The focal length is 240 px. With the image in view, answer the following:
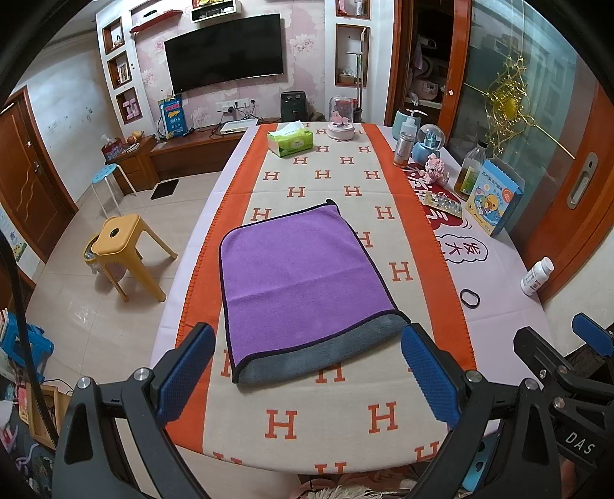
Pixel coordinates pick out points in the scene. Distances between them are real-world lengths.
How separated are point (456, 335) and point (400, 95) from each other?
1.683 metres

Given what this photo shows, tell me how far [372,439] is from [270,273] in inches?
13.35

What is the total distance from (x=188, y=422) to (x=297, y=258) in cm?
36.1

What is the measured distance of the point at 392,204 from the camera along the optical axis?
570mm

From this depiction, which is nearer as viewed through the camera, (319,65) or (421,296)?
(421,296)

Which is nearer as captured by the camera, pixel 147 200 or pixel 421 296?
pixel 421 296

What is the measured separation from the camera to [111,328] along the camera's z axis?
1.121m

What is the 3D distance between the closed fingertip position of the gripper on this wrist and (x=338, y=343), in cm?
24.5

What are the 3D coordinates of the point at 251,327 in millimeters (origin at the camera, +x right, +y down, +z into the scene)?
(-90, 112, 377)

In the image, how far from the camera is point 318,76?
1659 mm

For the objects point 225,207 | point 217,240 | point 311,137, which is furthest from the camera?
point 311,137

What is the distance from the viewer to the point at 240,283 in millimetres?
428

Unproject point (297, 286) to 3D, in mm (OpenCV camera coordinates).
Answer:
(-14, 47, 424)

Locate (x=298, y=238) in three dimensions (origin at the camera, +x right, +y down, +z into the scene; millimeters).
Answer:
(-14, -44, 491)

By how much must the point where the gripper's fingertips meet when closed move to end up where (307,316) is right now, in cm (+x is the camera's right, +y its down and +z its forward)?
(0.4, 6.0, 25.8)

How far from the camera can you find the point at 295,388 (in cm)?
31.8

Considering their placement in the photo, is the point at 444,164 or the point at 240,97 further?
the point at 240,97

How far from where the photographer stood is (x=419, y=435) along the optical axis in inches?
10.04

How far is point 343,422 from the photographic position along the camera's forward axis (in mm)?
283

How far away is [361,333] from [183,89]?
8.254 feet

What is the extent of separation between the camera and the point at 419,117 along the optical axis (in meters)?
0.705

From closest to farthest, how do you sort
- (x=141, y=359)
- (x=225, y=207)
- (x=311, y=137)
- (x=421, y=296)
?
(x=421, y=296)
(x=225, y=207)
(x=311, y=137)
(x=141, y=359)

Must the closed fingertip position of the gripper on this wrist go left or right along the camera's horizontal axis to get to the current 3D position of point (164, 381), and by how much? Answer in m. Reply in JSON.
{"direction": "left", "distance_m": 0.047}

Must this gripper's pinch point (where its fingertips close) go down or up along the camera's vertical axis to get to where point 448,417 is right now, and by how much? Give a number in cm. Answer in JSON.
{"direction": "down", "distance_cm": 1.9}

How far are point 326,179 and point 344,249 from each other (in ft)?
0.869

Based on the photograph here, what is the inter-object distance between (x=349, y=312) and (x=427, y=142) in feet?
2.115

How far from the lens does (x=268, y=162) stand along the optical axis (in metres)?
0.709
